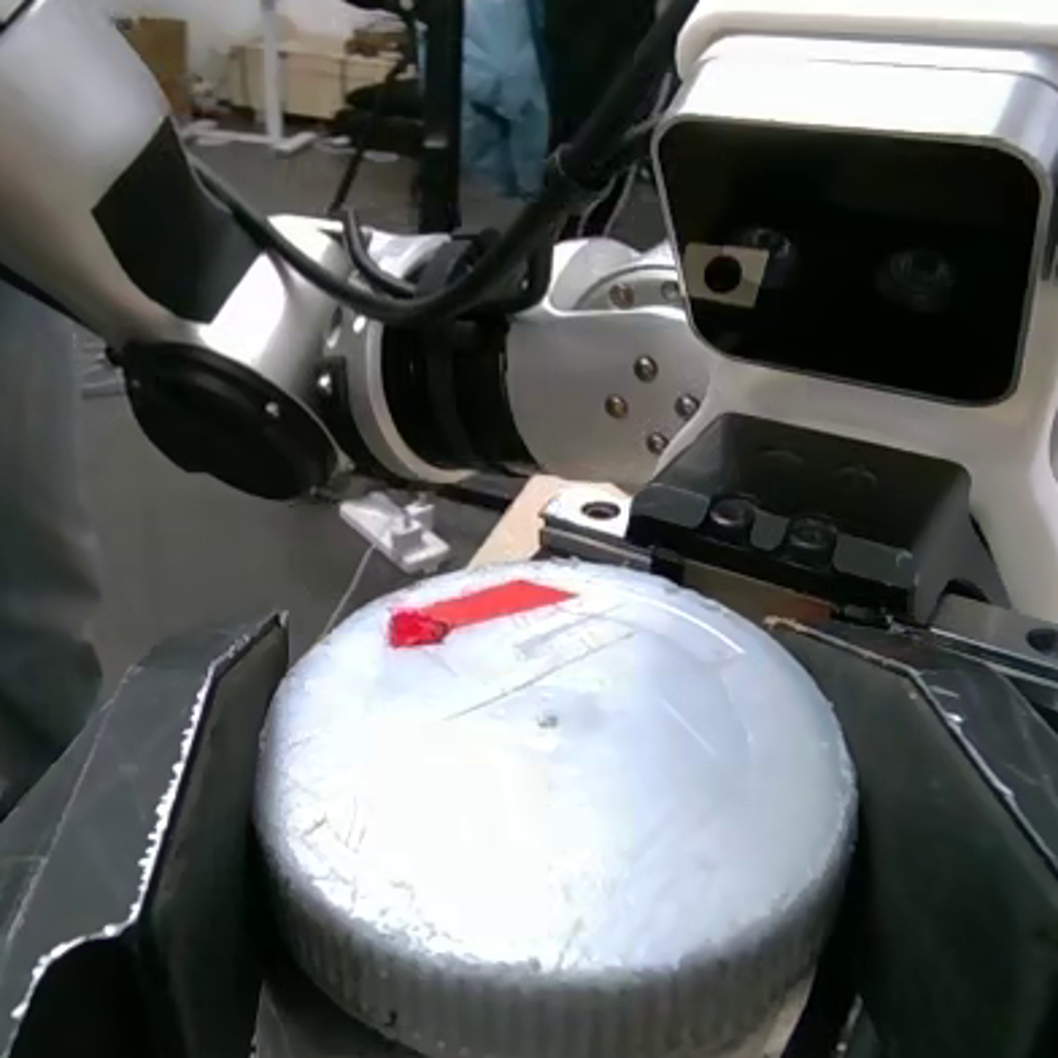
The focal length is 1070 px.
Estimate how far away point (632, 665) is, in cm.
8.8
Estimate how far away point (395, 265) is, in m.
0.287
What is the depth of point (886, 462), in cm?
13.5
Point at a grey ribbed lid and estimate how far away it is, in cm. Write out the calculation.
Position in the image: (554, 832)
Endpoints: (257, 820), (854, 820)
Size in the image = 854 - 257 = 597 px
Actual size ~ 4.2 cm
Distance from the camera = focal length * actual size / size in the image = 1070 * 4.2 / 597 = 7.5 cm
